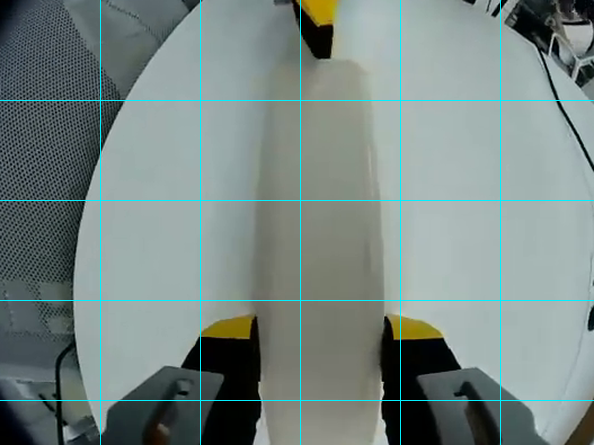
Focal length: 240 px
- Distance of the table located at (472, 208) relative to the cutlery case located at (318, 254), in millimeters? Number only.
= 121
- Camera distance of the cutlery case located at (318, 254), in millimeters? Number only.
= 106
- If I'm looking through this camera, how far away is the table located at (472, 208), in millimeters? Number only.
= 136
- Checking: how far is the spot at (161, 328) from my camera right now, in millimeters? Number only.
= 128
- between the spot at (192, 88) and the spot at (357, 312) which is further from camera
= spot at (192, 88)
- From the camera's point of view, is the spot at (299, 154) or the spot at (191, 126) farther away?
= spot at (191, 126)
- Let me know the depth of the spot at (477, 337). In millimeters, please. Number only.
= 119
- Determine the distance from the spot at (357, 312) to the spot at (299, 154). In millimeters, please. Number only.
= 82
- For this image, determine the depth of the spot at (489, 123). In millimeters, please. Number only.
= 150
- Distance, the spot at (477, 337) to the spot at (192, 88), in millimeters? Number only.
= 293
